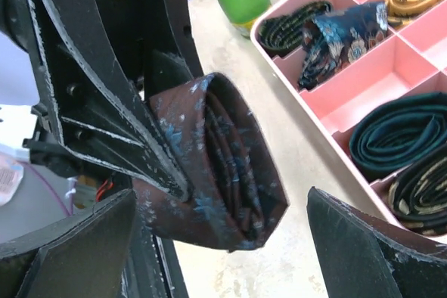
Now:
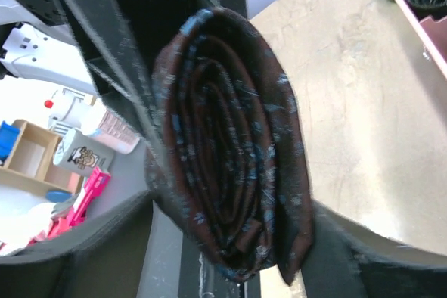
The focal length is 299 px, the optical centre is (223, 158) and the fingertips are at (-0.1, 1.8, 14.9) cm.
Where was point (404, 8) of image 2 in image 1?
[259, 48]
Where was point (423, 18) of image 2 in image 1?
[274, 56]
